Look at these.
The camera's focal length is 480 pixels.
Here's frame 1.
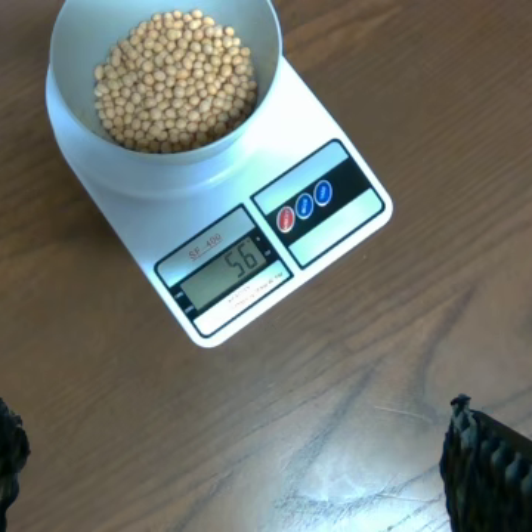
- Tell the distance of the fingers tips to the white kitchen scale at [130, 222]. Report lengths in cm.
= 21.6
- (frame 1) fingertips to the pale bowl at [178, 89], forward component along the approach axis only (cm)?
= 22.3
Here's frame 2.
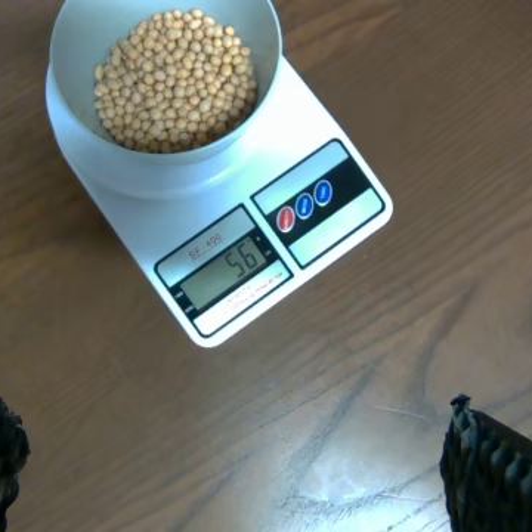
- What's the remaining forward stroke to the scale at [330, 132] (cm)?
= 23.8
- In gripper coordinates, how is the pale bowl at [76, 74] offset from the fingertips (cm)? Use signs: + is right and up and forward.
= -8.8, 5.1, 21.1
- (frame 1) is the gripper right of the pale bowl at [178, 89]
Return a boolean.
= true
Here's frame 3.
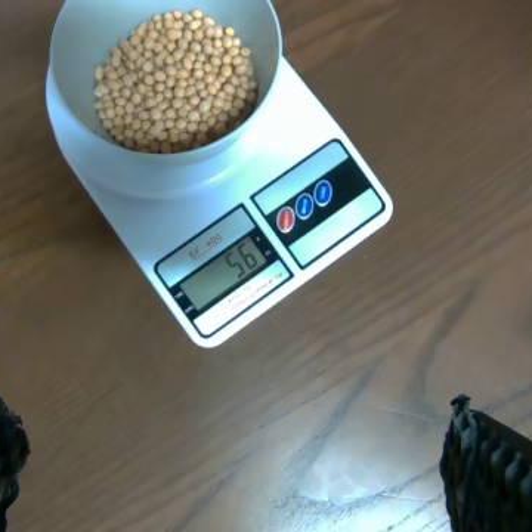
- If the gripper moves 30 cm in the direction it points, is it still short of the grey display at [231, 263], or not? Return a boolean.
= false
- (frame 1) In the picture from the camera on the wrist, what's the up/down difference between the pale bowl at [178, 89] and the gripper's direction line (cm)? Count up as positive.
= 4.2
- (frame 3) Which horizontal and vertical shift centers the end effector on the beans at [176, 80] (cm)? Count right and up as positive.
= -3.5, 4.7
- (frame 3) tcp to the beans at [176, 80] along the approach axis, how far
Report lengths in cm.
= 22.8
